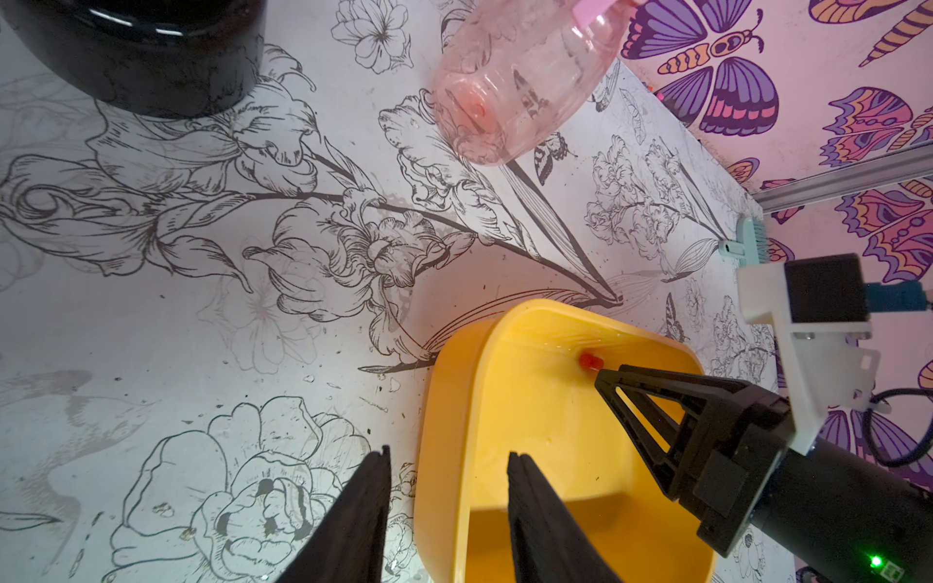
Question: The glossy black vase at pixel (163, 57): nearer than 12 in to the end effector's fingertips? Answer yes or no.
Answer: yes

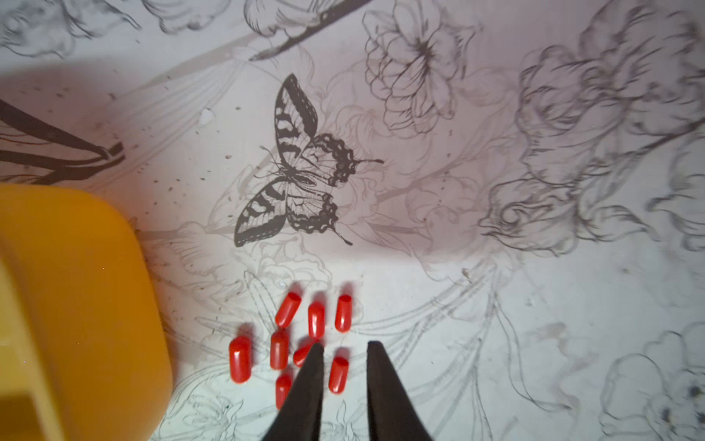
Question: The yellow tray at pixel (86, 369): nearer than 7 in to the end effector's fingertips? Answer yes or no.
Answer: yes

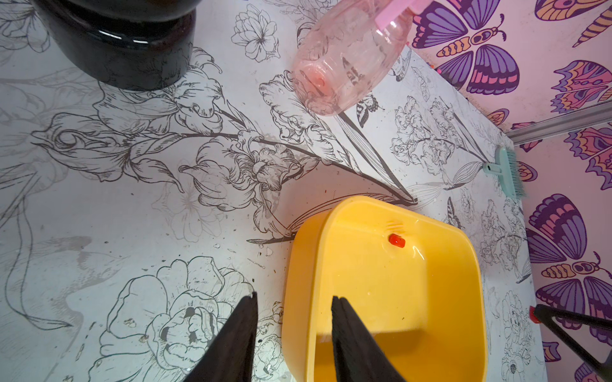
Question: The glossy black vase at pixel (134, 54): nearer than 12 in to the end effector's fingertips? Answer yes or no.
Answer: yes

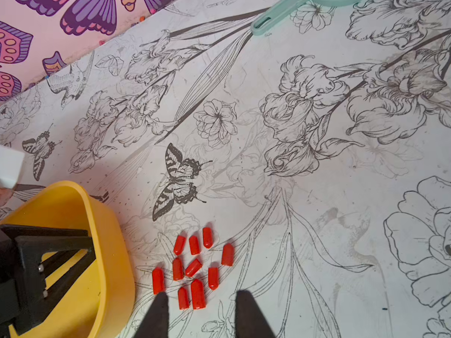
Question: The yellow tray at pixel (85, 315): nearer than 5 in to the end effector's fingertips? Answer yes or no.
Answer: no

